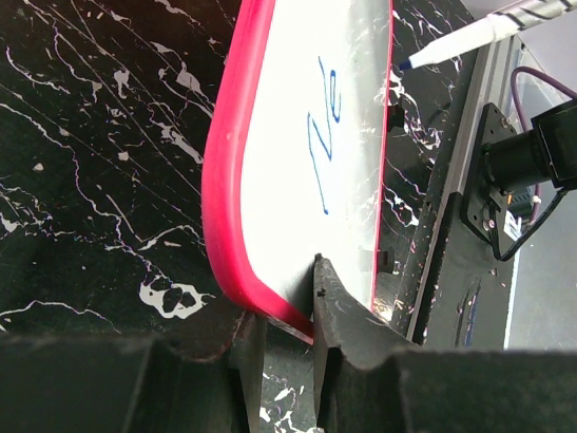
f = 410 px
Which is farther away in this picture, the spot at pixel (488,112) or the spot at pixel (116,78)?
spot at pixel (488,112)
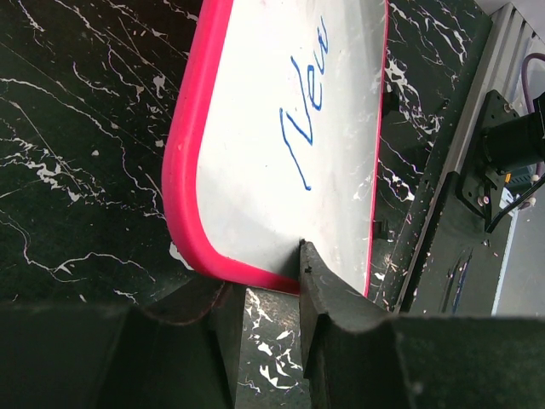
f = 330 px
Which is farther away in this picture, the spot at pixel (283,390) or the spot at pixel (185,112)?
spot at pixel (283,390)
